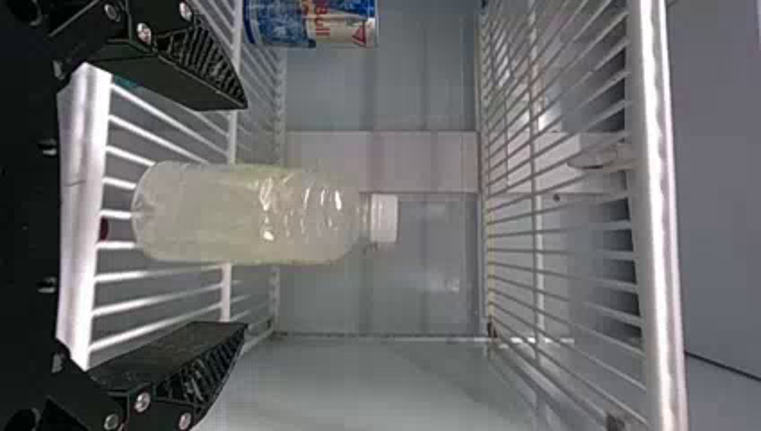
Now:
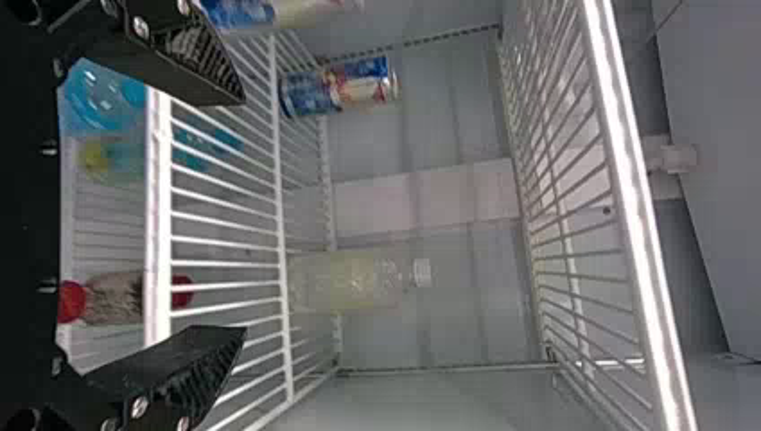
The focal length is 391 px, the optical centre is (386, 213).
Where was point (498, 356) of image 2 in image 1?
[437, 328]
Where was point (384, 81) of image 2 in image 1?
[370, 22]
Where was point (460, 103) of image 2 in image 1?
[432, 67]
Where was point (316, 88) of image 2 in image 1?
[290, 14]
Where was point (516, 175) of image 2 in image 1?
[479, 149]
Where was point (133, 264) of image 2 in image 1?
hidden
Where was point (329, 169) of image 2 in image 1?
[284, 115]
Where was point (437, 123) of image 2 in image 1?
[406, 84]
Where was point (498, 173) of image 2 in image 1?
[461, 145]
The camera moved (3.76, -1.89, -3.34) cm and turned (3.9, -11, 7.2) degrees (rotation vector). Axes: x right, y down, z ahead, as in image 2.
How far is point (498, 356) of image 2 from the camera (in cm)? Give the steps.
In image 1: (437, 328)
Lens distortion: small
Corrected for the turn = (437, 328) rotated by (-3.9, 11, -7.2) degrees = (535, 351)
Disparity in x = 535 − 498 = 37 px
Pixels from centre = 535 − 386 = 149 px
Depth = (focal length × move right − pixels from centre × move ahead) / disparity = (391 × 3.76 − 149 × (-3.34)) / 37 = (1470.16 − (-497.66)) / 37 = 1967.82 / 37 = 53.2 cm
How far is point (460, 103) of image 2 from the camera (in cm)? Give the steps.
In image 1: (432, 67)
Lens distortion: small
Corrected for the turn = (432, 67) rotated by (-3.9, 11, -7.2) degrees = (491, 82)
Disparity in x = 491 − 460 = 31 px
Pixels from centre = 491 − 386 = 105 px
Depth = (focal length × move right − pixels from centre × move ahead) / disparity = (391 × 3.76 − 105 × (-3.34)) / 31 = (1470.16 − (-350.7)) / 31 = 1820.86 / 31 = 58.7 cm
